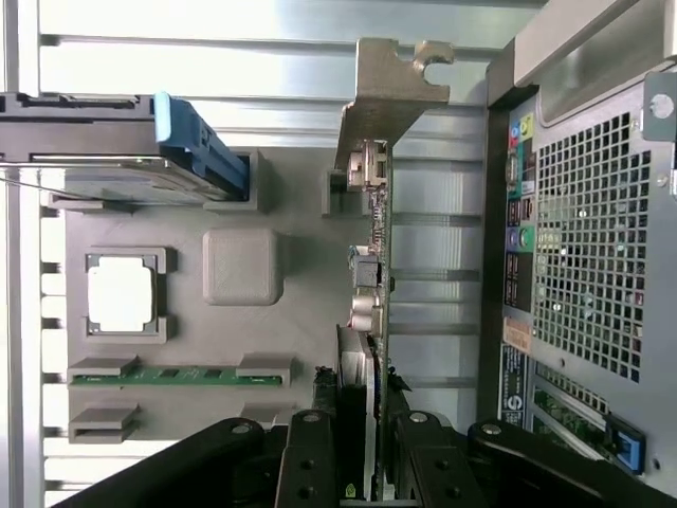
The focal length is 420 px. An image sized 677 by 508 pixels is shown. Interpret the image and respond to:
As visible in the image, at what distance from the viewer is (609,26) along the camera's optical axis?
187 millimetres

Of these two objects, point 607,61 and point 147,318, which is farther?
point 147,318

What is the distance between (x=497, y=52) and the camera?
296mm

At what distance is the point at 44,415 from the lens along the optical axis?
0.978 feet

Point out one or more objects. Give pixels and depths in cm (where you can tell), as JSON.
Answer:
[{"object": "holder tray", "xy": [243, 265], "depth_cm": 15.4}, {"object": "silver bracket", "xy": [388, 78]}, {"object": "thin green card", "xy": [374, 265], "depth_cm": 14.4}]

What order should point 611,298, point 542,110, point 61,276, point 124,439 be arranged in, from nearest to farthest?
1. point 611,298
2. point 542,110
3. point 124,439
4. point 61,276

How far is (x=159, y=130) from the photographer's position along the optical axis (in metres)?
0.132

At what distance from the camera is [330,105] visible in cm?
29.7

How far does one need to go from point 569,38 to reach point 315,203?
0.563ft

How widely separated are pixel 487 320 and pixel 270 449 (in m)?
0.224

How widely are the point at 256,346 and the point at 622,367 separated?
21.6 cm

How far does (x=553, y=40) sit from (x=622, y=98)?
50 mm

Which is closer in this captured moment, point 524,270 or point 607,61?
point 607,61

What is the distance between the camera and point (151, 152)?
0.141 meters

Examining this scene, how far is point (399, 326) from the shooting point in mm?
305

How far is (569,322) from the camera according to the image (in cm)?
21.1

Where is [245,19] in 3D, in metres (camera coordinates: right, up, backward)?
(-0.065, 0.169, -0.292)

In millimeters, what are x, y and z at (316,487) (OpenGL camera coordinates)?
(-4, -42, -76)
